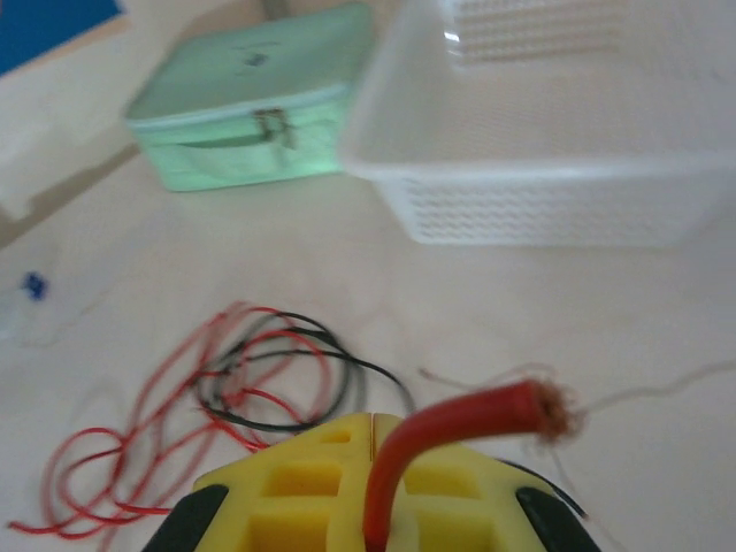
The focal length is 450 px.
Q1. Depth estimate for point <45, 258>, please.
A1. ~47.9 centimetres

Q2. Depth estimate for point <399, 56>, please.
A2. ~39.9 centimetres

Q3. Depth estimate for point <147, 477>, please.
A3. ~28.6 centimetres

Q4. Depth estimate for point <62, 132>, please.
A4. ~58.1 centimetres

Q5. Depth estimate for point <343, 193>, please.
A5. ~43.9 centimetres

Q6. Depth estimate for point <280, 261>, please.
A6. ~39.5 centimetres

